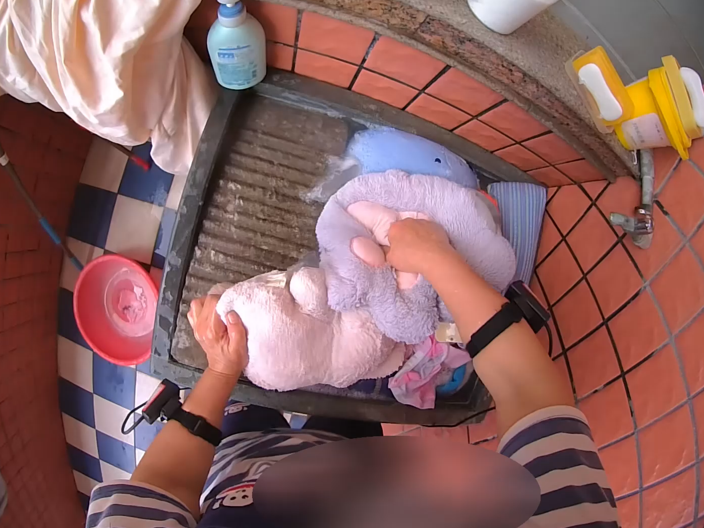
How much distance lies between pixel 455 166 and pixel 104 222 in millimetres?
1276

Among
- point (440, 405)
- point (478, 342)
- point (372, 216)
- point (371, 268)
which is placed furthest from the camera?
point (440, 405)

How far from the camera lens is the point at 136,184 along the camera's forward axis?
1015 millimetres

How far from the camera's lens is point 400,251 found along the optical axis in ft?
1.394

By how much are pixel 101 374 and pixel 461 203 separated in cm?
152.5

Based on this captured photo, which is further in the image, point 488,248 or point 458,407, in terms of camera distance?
point 458,407

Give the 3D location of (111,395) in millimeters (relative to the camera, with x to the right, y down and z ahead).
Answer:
(-1098, 633, 1019)

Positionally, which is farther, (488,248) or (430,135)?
(430,135)

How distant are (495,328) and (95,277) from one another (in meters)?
1.235

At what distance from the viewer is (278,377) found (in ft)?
1.306

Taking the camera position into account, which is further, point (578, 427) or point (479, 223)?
point (479, 223)

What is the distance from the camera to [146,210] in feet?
3.536

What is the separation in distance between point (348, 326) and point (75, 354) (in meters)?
1.369

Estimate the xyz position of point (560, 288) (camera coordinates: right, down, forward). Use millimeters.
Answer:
(426, 55, 525)

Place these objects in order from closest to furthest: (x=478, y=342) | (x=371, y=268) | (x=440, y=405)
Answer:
(x=478, y=342) < (x=371, y=268) < (x=440, y=405)

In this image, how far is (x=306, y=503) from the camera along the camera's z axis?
224 mm

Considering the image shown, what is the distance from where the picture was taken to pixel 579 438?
17.9 centimetres

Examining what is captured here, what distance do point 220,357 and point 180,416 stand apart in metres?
0.104

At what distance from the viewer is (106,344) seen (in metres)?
0.946

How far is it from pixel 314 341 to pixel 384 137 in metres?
0.347

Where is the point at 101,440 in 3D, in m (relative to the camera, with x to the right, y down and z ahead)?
(-1.234, 0.925, 0.975)

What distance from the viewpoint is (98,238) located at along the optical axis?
37.05 inches

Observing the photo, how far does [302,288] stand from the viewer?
393mm
